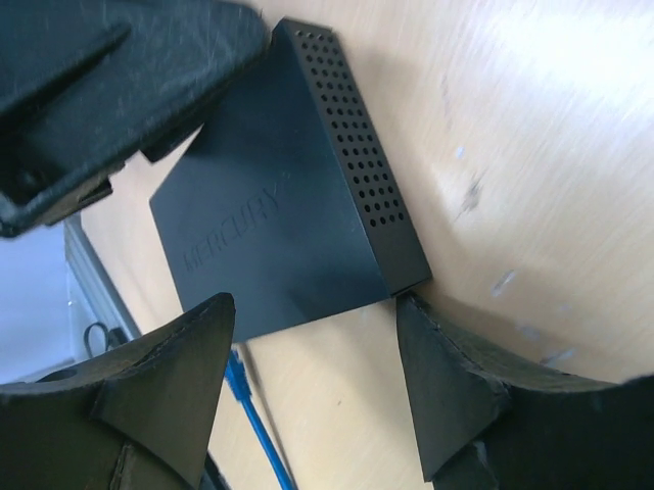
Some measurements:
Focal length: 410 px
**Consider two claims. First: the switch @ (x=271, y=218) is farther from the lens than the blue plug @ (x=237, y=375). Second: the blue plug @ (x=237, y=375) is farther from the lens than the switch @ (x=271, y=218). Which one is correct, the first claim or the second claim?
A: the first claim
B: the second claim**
B

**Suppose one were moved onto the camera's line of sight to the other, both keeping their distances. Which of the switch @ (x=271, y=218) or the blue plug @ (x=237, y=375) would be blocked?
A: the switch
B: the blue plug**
B

